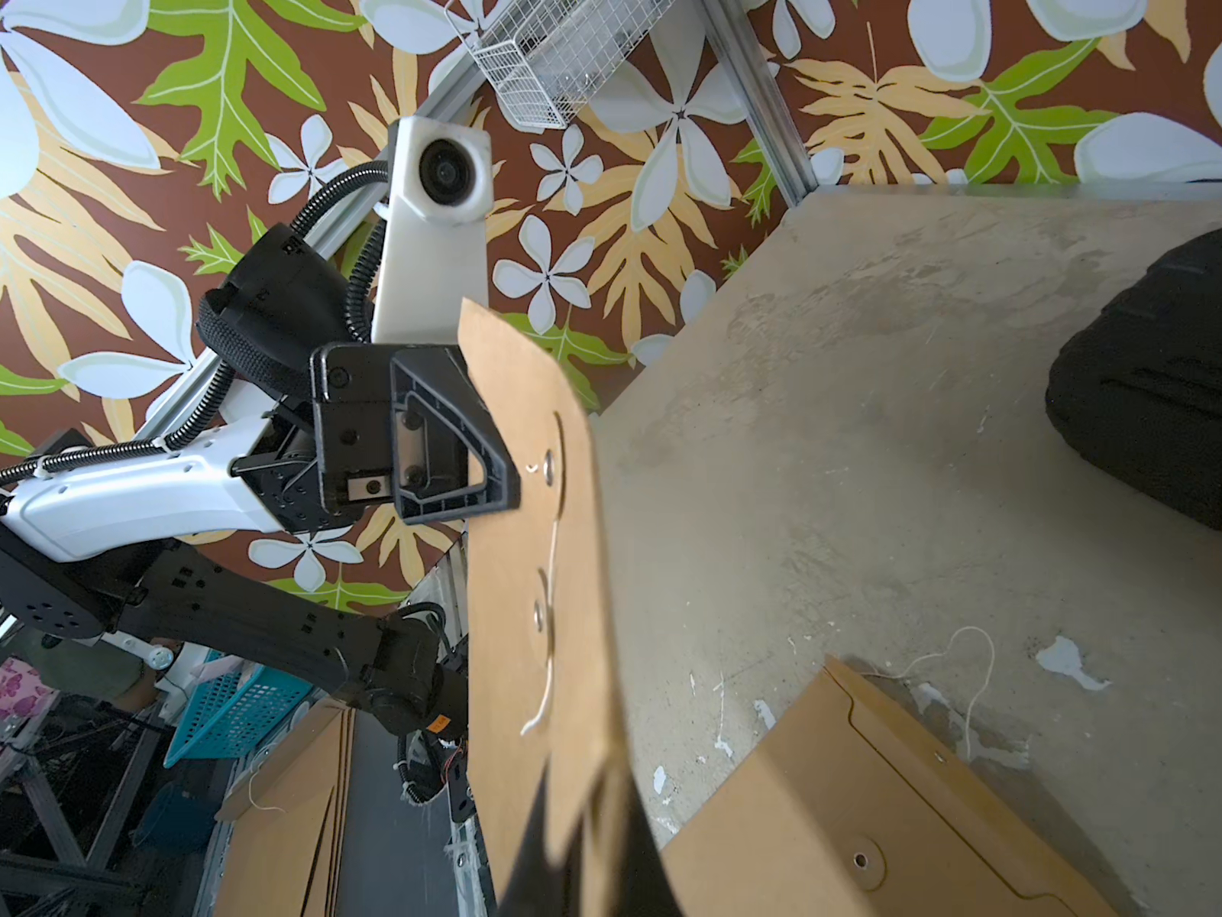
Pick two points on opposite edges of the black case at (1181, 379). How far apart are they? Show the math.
Physical size ≈ 15.3 cm
Edge pixels: (1181, 245), (1181, 512)
Apparent size = 512 - 245 = 267 px
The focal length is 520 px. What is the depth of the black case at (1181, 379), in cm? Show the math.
Depth = focal length * physical size / apparent size = 520 * 15.3 / 267 = 29.8 cm
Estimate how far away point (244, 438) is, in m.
0.315
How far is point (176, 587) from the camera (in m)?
0.412
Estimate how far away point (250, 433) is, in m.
0.314
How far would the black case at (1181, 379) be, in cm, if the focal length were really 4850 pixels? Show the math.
Depth = focal length * physical size / apparent size = 4850 * 15.3 / 267 = 277.9 cm
